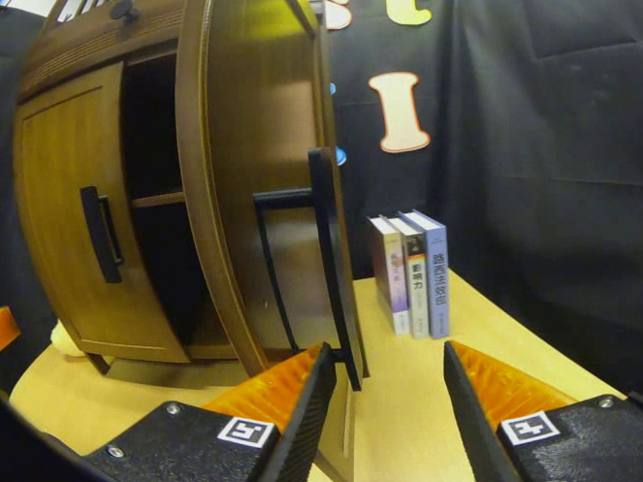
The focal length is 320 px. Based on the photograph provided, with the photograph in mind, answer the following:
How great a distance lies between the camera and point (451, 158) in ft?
3.371

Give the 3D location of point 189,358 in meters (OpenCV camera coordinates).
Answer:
(-0.223, 0.217, 0.446)

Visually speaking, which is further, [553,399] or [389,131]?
[389,131]

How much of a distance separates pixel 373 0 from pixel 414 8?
172mm

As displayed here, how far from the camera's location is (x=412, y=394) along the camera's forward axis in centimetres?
44.0

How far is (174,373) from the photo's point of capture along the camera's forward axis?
1.751 ft

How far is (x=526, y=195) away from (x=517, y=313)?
41.5 cm

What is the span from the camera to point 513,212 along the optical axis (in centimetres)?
76.3

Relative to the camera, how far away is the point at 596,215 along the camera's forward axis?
0.488 m

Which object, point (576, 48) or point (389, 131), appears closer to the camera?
point (576, 48)

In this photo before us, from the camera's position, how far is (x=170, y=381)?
50.9cm

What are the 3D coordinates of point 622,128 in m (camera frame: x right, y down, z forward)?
(0.606, -0.251, 0.373)

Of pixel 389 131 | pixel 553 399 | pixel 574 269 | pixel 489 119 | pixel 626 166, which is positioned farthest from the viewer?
pixel 389 131

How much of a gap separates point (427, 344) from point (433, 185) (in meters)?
0.736

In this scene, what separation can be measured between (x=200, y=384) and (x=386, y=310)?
17.25 inches

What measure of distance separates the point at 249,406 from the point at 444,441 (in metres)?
0.382

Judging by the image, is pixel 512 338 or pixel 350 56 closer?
pixel 512 338

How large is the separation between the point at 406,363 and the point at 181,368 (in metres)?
0.449

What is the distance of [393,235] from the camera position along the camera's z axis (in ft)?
1.799

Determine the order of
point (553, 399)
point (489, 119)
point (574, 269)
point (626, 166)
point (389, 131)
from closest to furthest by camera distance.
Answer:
point (553, 399), point (626, 166), point (574, 269), point (489, 119), point (389, 131)

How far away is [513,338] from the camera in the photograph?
1.594 feet

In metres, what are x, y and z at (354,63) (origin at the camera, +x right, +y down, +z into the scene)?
(0.088, -0.713, 0.942)

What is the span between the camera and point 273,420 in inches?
3.45
